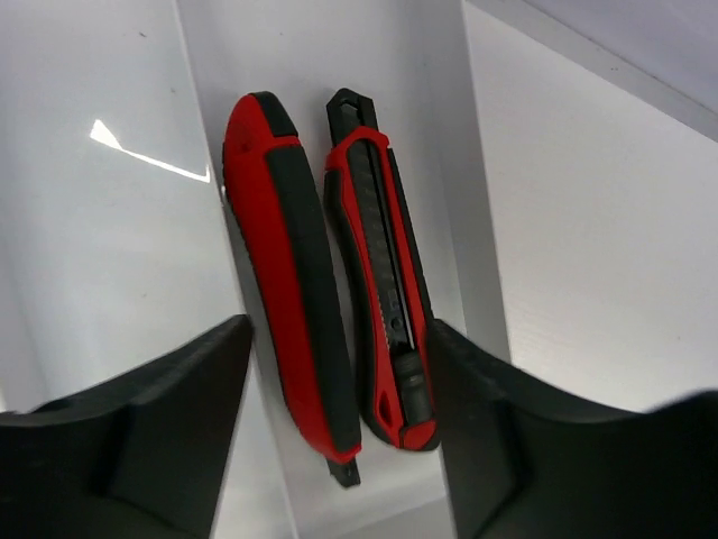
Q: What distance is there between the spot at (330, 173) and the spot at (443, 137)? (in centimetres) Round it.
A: 6cm.
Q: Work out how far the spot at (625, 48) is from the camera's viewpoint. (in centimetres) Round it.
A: 22cm.
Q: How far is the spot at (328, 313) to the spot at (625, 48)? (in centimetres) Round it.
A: 20cm.
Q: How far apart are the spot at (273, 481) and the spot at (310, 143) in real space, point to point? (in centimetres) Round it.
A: 14cm.
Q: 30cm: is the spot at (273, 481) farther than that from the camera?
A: No.
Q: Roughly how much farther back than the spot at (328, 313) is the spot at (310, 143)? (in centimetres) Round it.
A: 3cm.
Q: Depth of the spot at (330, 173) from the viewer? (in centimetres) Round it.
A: 17cm.
